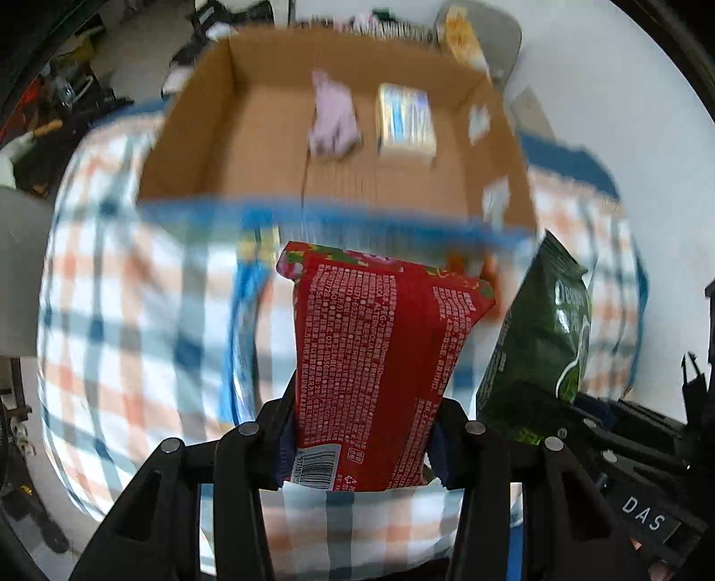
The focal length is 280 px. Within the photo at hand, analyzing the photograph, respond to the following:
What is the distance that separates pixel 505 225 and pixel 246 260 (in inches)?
11.07

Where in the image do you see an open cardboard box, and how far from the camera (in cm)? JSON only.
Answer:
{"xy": [188, 148], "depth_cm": 20.0}

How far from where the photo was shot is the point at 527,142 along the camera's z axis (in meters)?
0.38

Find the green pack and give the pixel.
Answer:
[540, 339]

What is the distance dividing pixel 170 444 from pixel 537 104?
1264mm

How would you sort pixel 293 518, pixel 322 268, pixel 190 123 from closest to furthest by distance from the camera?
pixel 322 268
pixel 190 123
pixel 293 518

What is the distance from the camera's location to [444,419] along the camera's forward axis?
0.275 ft

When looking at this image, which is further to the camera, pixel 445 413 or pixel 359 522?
pixel 359 522

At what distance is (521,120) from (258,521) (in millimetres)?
1273

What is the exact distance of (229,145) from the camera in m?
0.27

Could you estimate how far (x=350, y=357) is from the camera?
3.14 inches

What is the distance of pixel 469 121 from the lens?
300mm

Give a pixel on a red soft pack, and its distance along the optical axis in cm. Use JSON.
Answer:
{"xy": [380, 353], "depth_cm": 7.9}

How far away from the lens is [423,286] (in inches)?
3.32

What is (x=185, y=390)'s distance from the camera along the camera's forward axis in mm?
236

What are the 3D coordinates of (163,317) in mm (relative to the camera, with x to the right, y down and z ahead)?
(-208, 15, 239)

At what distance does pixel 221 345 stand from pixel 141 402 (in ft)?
0.41

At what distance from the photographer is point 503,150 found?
0.818 feet

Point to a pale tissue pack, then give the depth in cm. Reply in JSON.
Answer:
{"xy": [405, 123], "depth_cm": 27.2}

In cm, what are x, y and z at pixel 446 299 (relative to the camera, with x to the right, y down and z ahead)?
(2.7, -0.1, 8.2)

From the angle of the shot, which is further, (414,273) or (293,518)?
(293,518)

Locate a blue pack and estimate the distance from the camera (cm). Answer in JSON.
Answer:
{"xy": [243, 322], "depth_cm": 26.4}
